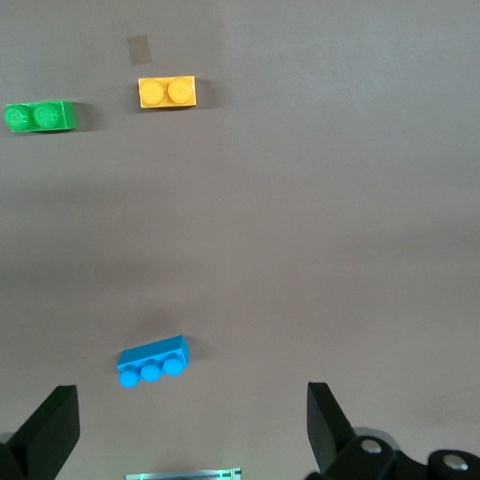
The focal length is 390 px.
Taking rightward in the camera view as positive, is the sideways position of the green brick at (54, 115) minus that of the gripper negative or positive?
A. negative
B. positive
A.
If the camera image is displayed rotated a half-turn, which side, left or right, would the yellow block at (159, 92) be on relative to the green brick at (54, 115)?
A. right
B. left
B.
